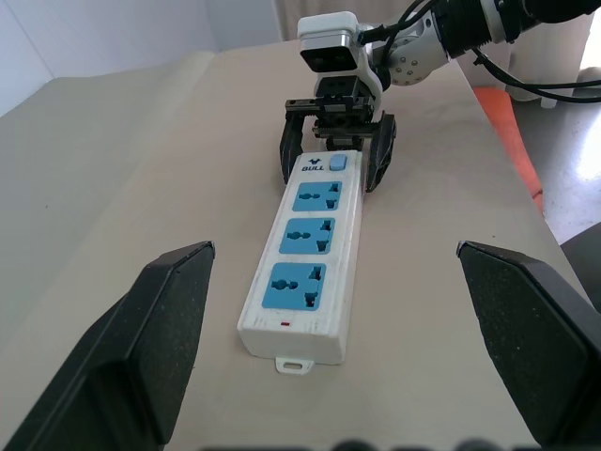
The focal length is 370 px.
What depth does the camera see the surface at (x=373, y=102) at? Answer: 13.2 inches
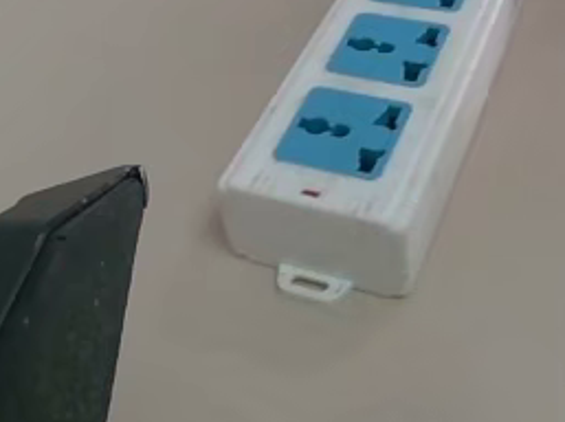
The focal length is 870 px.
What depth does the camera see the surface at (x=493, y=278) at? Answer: 9.8 inches
